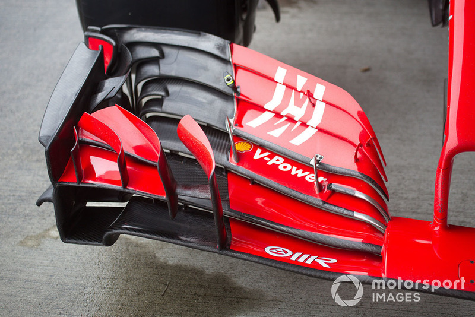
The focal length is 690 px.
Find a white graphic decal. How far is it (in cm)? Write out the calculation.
Pixel: (293, 108)
Edge pixels: (251, 127), (324, 92)
Apparent size = sqrt((324 - 251)^2 + (127 - 92)^2) = 81 px
Physical size: about 18.5 cm
Distance = focal length * physical size / apparent size = 690 * 18.5 / 81 = 157.6 cm
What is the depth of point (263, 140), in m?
1.542
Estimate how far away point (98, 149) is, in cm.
147.6
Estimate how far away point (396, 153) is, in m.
1.968
